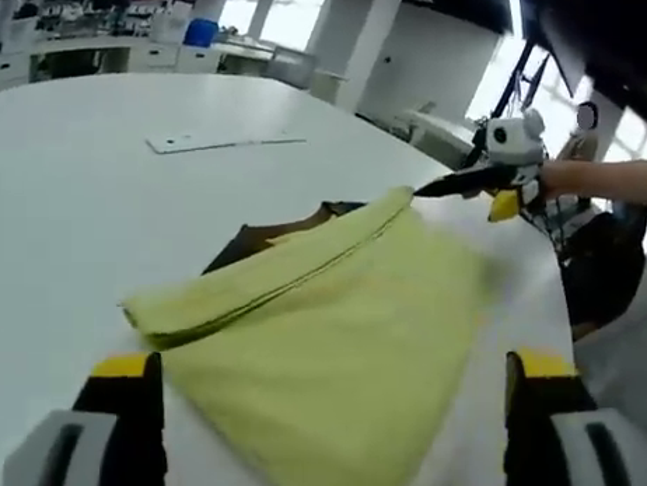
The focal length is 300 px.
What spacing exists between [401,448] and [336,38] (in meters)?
4.741

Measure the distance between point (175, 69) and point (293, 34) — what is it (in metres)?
4.101

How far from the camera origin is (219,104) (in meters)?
0.571

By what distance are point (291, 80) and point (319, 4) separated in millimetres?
3574

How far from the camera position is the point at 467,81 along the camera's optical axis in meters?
3.873

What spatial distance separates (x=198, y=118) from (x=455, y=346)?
0.518 meters

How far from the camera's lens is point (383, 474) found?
126mm

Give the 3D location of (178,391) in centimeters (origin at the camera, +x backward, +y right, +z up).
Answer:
(-13.4, -8.0, -8.2)

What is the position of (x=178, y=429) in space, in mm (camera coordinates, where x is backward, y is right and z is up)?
(-117, -75, -97)

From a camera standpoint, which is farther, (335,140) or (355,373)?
(335,140)

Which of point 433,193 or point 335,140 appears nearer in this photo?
point 433,193

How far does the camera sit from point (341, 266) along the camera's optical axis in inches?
10.35

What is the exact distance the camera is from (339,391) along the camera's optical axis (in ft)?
0.542

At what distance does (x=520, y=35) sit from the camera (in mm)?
2892

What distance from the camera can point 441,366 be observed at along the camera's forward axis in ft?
0.678

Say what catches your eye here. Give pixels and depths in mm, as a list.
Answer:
- thin flat sheet (220, 142): 406 mm
- garment (318, 338): 194 mm

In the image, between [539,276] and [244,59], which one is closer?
[539,276]

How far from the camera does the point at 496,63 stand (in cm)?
348.6
